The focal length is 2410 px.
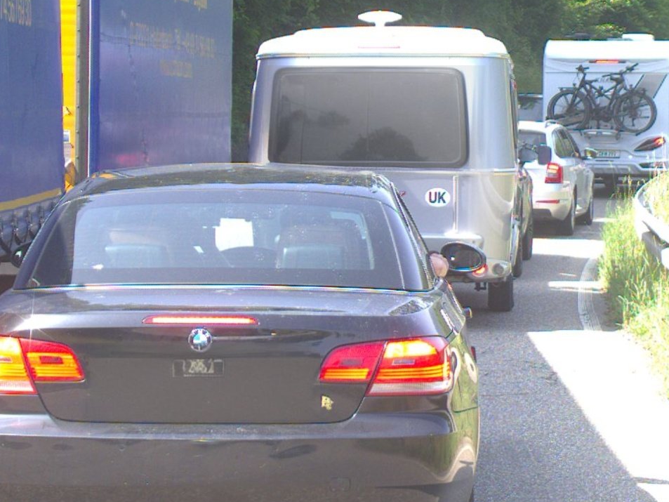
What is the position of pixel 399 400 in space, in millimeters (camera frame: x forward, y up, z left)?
(7334, -452, -196)

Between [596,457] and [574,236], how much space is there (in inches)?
759

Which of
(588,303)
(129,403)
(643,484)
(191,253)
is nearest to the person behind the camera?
(129,403)

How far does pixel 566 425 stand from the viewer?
1224 centimetres

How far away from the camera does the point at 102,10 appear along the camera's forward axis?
18.3 m

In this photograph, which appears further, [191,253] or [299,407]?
[191,253]

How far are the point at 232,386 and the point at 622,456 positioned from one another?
4.18m

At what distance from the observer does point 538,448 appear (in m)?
11.4

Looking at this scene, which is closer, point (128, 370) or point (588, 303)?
point (128, 370)

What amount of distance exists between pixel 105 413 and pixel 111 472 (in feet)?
0.62

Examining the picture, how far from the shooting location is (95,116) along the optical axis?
59.9 ft

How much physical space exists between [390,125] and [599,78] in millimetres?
24734

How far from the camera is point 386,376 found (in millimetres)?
7343

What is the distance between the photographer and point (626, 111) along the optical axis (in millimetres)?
40792

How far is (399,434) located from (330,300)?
57 cm

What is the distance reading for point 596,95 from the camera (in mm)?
40721

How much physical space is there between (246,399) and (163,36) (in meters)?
12.6

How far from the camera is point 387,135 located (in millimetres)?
17338

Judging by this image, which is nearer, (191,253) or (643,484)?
(191,253)

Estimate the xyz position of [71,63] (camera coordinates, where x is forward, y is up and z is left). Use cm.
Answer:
(1653, 128, 181)

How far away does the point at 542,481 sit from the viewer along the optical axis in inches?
411

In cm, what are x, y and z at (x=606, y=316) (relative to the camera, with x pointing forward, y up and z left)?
(1850, -50, -209)

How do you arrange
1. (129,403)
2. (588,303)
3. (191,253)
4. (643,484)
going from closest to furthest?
(129,403) < (191,253) < (643,484) < (588,303)
